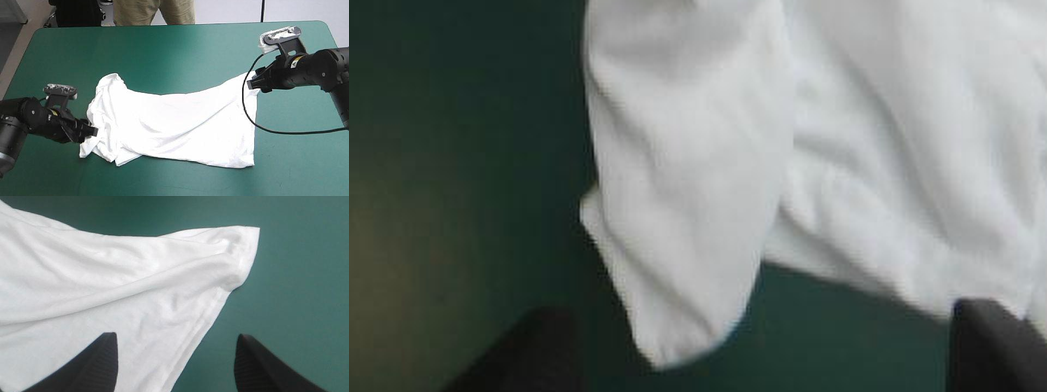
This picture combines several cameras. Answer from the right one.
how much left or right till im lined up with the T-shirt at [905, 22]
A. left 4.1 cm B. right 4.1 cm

B

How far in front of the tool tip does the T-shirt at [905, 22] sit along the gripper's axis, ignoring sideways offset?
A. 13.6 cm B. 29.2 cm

A

